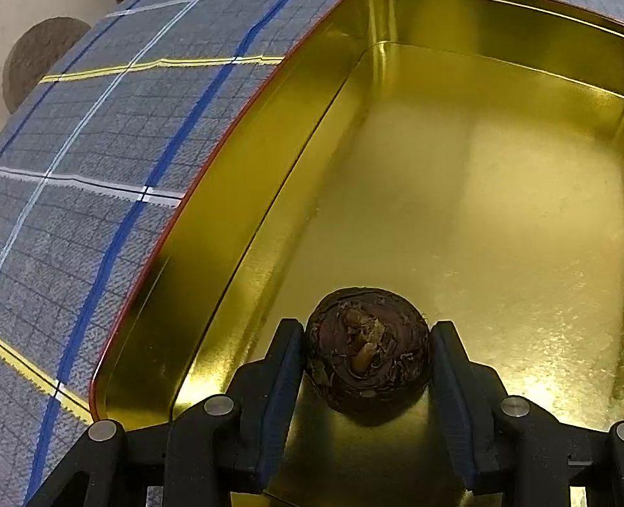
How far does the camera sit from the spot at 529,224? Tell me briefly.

14.2 centimetres from the camera.

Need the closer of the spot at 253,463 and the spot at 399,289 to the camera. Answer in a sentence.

The spot at 253,463 is closer.

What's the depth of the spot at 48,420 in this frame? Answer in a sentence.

The depth is 14.4 centimetres.

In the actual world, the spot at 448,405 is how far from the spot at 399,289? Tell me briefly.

roughly 6.0 centimetres

